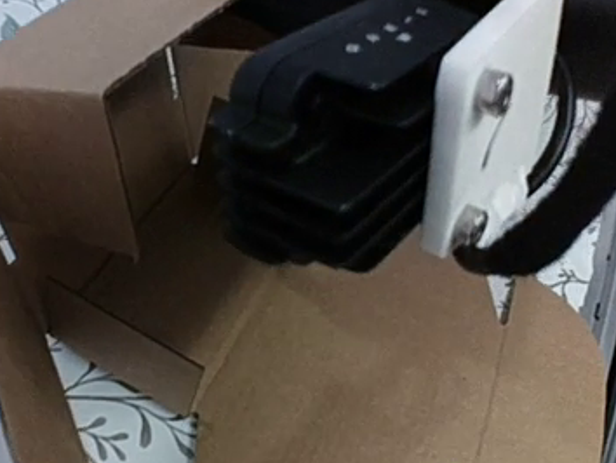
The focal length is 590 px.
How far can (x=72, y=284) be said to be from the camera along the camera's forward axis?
0.585 feet

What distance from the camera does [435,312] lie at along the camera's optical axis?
0.832 feet

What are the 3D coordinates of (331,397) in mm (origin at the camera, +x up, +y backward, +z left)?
(-62, -215, -9)

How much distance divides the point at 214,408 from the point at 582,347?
0.176 m

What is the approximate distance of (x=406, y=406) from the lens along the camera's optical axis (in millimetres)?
220

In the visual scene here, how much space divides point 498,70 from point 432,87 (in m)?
0.011

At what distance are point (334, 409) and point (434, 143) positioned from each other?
15.1 cm

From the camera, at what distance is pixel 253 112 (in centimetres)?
7.9

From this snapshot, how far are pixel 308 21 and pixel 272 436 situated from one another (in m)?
0.137

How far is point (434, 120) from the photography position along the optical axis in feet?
0.268

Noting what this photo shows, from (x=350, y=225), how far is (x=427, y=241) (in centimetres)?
2.0

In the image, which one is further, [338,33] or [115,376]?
[115,376]

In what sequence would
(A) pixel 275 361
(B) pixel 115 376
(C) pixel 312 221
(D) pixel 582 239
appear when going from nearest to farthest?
(C) pixel 312 221 → (B) pixel 115 376 → (A) pixel 275 361 → (D) pixel 582 239

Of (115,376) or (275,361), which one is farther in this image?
(275,361)

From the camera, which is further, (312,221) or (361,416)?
(361,416)

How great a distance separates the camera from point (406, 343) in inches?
9.41

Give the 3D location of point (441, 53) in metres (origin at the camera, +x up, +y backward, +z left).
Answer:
(0.026, -0.083, -0.020)

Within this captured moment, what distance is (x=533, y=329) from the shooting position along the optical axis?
0.262 meters

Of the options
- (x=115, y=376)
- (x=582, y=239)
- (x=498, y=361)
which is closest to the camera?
(x=115, y=376)

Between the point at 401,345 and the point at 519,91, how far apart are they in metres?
0.160

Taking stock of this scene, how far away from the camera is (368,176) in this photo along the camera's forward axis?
0.078 metres

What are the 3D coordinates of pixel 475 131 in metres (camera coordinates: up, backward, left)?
(0.014, -0.085, -0.025)

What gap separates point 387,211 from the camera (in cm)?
8.2
